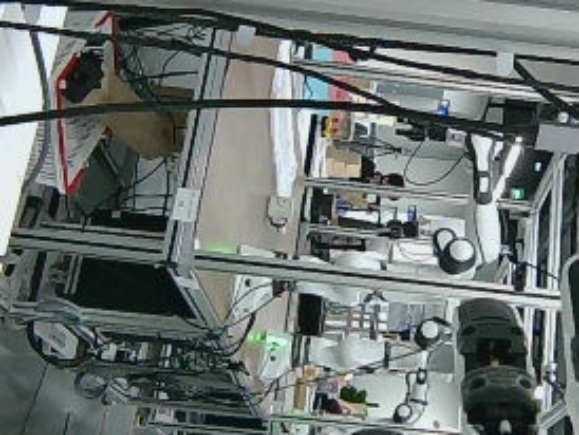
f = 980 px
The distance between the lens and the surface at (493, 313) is 24 cm.
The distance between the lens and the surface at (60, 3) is 50 cm.
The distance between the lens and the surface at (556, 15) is 46 cm.
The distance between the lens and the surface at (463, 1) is 46 cm.
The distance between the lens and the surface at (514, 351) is 23 cm.
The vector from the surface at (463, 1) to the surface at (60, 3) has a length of 20 cm.
